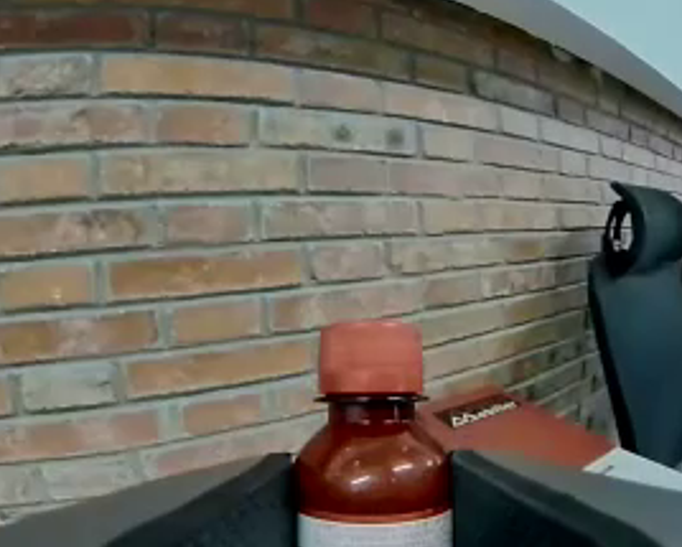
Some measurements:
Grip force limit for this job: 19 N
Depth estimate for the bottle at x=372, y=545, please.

7.9 cm.

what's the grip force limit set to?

19 N

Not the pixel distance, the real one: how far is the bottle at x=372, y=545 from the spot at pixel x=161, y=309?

39.2 cm.

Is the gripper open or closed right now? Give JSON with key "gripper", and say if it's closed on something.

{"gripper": "closed on an object"}

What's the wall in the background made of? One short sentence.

The wall is made of bricks with light grey mortar.

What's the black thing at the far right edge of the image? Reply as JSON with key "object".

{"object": "tall black object with a ring-shaped opening near the top, possibly a chair back"}

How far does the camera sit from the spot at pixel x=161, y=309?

41.1 cm.

